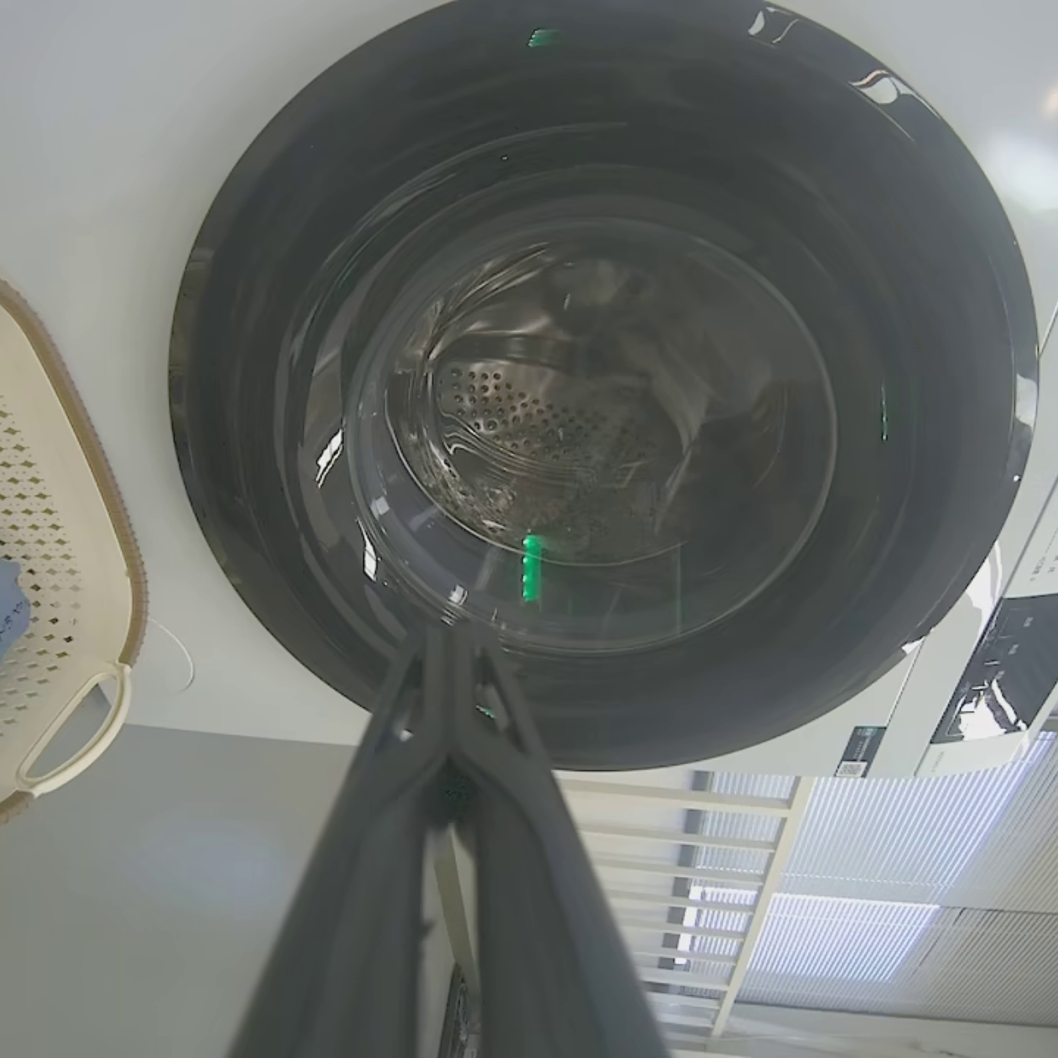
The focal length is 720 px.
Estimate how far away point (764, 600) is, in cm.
46.0
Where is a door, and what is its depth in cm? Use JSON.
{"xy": [939, 294], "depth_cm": 33.1}
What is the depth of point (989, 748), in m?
0.554
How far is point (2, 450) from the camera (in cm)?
46.9
